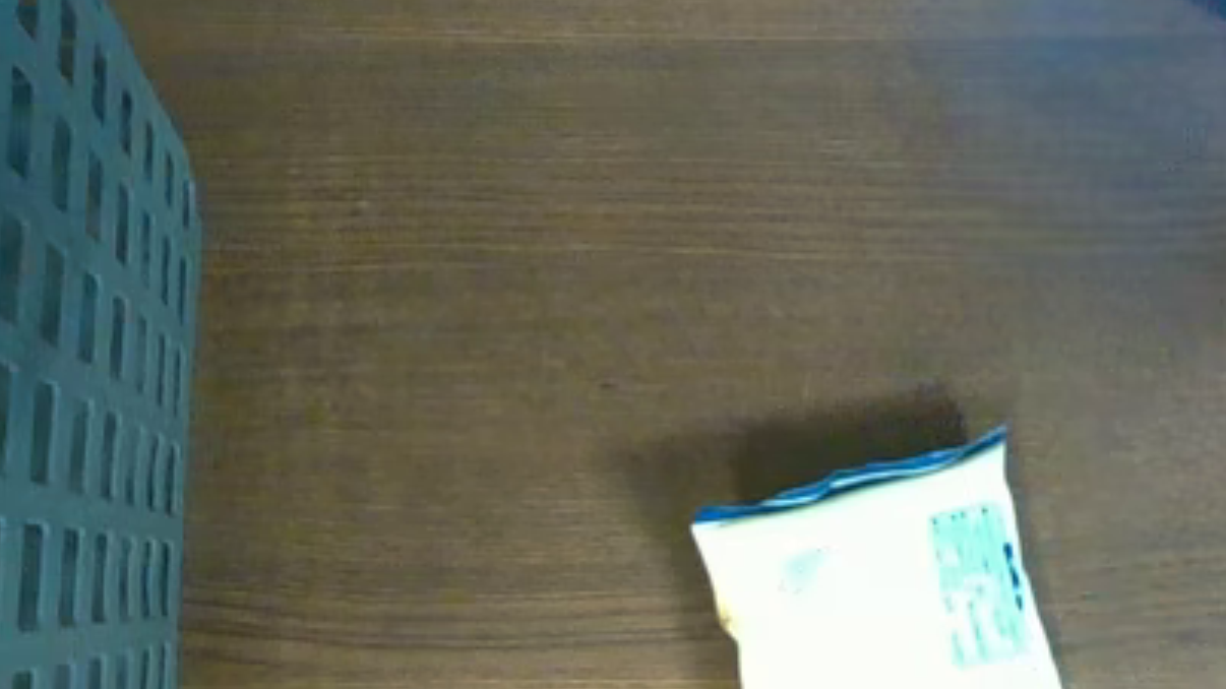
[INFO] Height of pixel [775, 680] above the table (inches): 0.9
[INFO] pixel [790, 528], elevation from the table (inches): 1.3
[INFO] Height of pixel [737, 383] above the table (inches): 0.0
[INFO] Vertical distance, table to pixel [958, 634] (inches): 1.2
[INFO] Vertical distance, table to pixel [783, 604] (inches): 1.1
